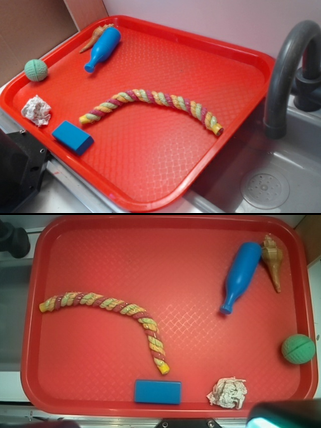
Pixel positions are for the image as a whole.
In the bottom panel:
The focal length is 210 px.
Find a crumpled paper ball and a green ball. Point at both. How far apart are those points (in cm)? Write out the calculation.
Crumpled paper ball: pixel (228, 393), depth ≈ 26.4 cm
Green ball: pixel (298, 348), depth ≈ 26.7 cm
Offset across the image ≈ 10.9 cm
Depth offset = 26.7 - 26.4 = 0.3 cm
Straight-line distance = sqrt(offset across the image^2 + depth offset^2) = sqrt(10.9^2 + 0.3^2) = 10.9 cm
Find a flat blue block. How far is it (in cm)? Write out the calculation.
Position in the image: (158, 391)
Edges: (135, 391), (181, 393)
Apparent span = sqrt((181 - 135)^2 + (393 - 391)^2) = 46 px
True span ≈ 6.2 cm
Depth = focal length * true span / apparent span = 210 * 6.2 / 46 = 28.3 cm
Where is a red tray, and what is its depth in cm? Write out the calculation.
Position in the image: (167, 233)
Edges: (25, 315), (312, 315)
Apparent span = 312 - 25 = 287 px
True span ≈ 40.8 cm
Depth = focal length * true span / apparent span = 210 * 40.8 / 287 = 29.9 cm
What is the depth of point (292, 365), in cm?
29.8
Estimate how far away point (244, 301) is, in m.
0.31
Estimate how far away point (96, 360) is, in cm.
29.3
